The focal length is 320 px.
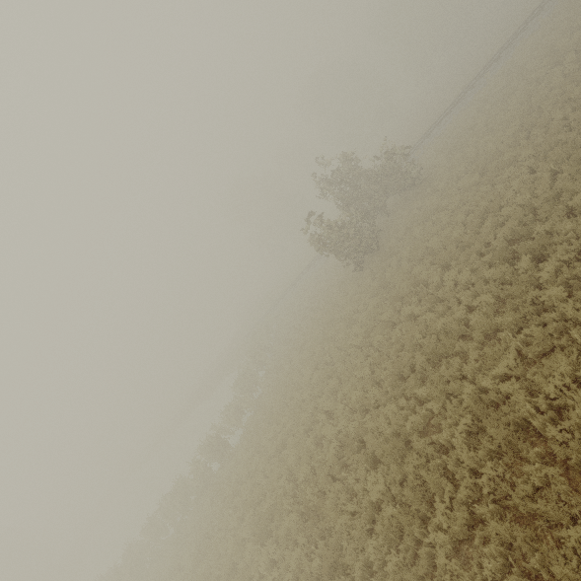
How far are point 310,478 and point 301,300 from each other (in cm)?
2212

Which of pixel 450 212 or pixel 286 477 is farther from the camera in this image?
pixel 450 212

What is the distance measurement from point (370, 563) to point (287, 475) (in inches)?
233

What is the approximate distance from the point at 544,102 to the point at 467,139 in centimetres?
665

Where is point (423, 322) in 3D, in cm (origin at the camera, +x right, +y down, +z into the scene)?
(523, 124, 1259)

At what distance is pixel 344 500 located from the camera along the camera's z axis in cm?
999

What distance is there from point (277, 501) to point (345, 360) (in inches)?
265

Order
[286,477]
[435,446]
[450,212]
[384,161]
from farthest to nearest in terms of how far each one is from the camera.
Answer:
[384,161] → [450,212] → [286,477] → [435,446]

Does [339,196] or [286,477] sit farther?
[339,196]

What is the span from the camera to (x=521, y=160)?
1469cm

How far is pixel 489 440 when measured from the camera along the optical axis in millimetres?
7562

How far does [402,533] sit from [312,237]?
16378 millimetres

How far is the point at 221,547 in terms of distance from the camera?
13.9 meters

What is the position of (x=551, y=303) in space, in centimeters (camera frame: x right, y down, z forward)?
(682, 33, 845)

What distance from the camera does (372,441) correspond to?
10224 millimetres

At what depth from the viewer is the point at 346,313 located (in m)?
19.5

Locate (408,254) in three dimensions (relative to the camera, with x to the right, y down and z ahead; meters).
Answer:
(6.59, -2.04, 17.80)

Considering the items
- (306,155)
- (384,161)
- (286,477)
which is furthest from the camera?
(306,155)

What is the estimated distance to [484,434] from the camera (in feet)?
25.6

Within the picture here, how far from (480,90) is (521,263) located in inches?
987

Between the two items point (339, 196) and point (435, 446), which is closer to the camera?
point (435, 446)

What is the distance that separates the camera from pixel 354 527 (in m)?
9.02
